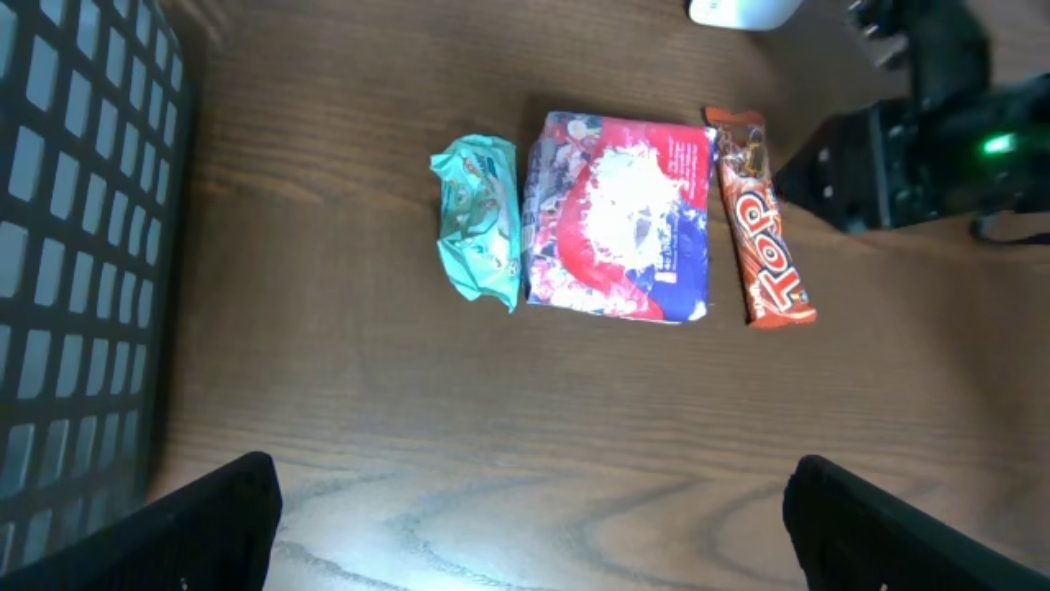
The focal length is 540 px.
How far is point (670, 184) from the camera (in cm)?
35.0
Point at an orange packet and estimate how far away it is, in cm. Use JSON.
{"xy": [778, 297], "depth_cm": 39.3}
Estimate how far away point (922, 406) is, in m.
0.42
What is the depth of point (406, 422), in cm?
36.1
